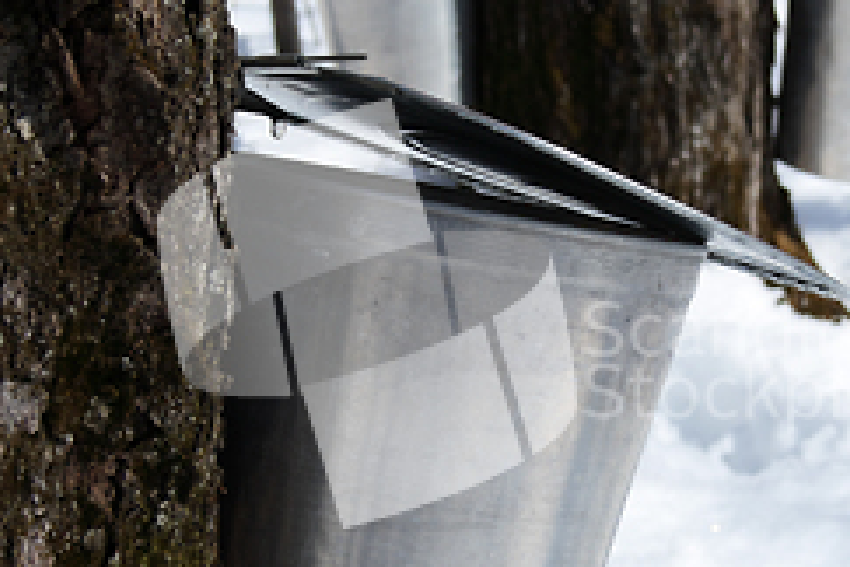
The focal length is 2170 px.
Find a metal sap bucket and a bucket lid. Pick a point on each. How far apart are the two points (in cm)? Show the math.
Metal sap bucket: pixel (414, 470), depth ≈ 83.5 cm
Bucket lid: pixel (508, 166), depth ≈ 82.9 cm
Gap across the image ≈ 12.2 cm
Depth gap = 83.5 - 82.9 = 0.6 cm
Total distance = √(gap across the image² + depth gap²) = √(12.2² + 0.6²) = 12.2 cm
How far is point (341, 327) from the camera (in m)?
0.820
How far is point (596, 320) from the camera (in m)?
0.832
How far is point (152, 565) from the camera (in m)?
0.799
